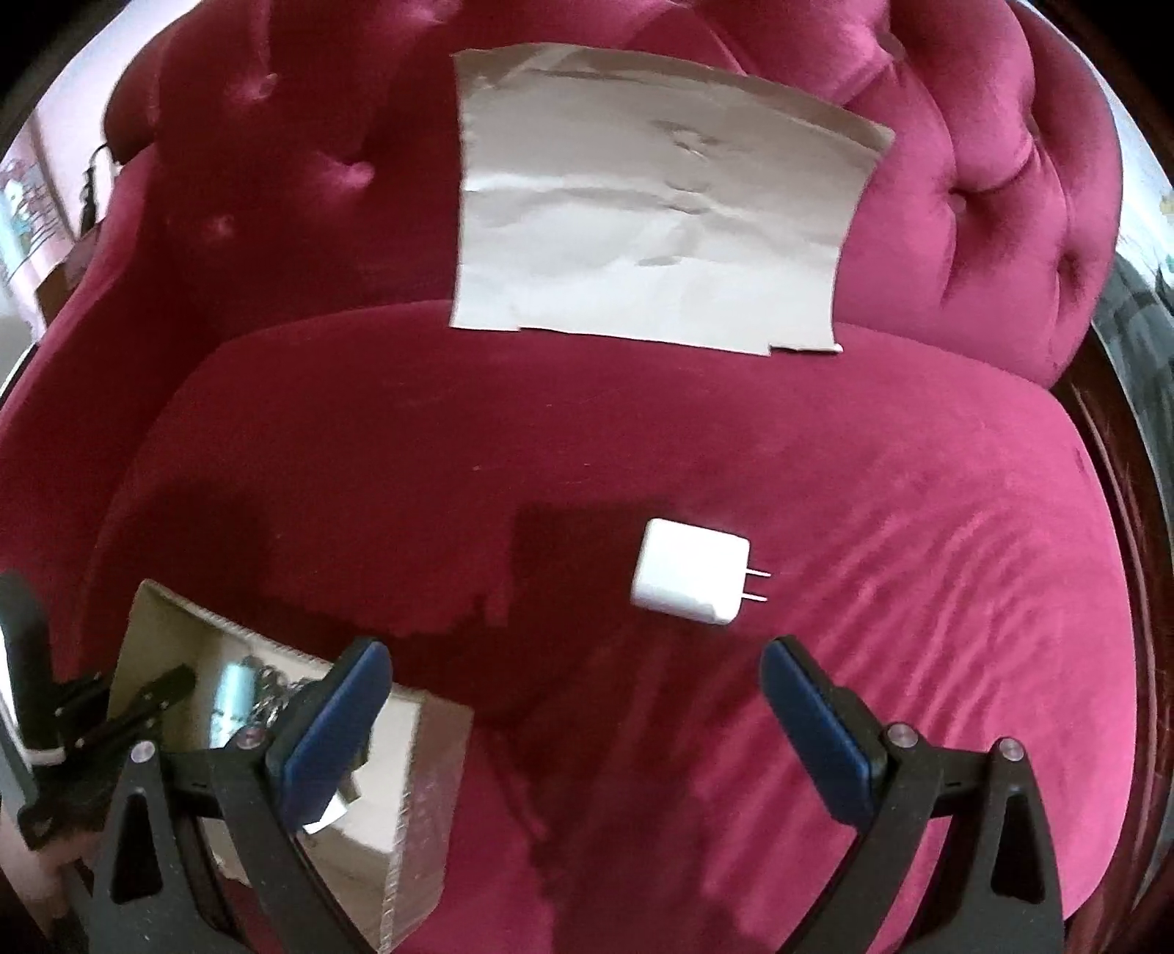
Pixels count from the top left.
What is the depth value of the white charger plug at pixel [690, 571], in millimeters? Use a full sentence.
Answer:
The white charger plug at pixel [690, 571] appears at a camera distance of 206 mm.
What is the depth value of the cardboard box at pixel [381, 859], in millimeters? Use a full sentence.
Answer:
The cardboard box at pixel [381, 859] appears at a camera distance of 159 mm.
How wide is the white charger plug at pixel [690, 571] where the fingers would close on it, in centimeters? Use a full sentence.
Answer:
The white charger plug at pixel [690, 571] is approximately 5.3 cm in width.
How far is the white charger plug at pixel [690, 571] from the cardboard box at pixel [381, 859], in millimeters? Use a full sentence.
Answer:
The distance of the white charger plug at pixel [690, 571] from the cardboard box at pixel [381, 859] is about 218 mm.
